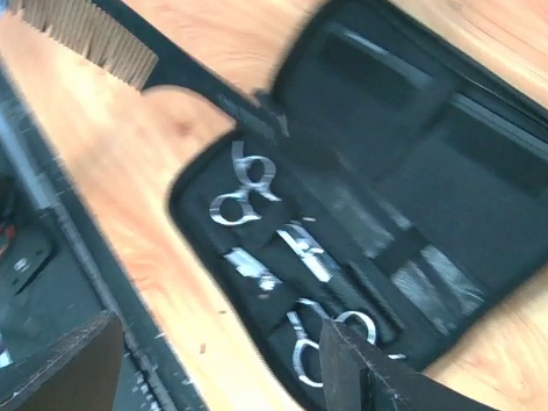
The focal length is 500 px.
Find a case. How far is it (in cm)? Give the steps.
Pixel: (470, 182)
Edges: (250, 335), (493, 75)
Span in the image = sqrt((493 - 250)^2 + (335 - 75)^2) = 356 px
Physical span ≈ 21.1 cm
Depth = focal length * physical span / span in the image = 500 * 21.1 / 356 = 29.6 cm
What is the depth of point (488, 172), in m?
0.272
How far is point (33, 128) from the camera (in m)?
0.521
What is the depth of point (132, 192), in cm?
43.1
